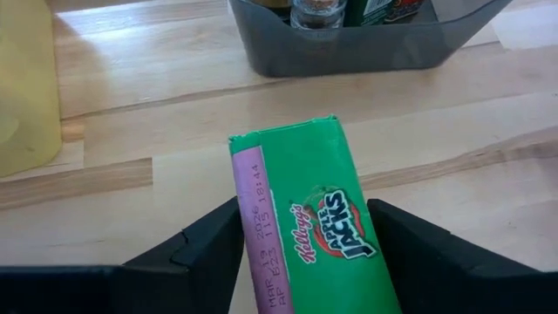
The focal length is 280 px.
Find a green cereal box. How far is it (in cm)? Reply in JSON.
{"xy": [320, 274], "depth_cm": 7.9}
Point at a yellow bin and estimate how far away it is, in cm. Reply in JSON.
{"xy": [30, 110], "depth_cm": 20.1}
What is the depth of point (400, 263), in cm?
8.2
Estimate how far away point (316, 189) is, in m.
0.086
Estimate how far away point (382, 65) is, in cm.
23.4
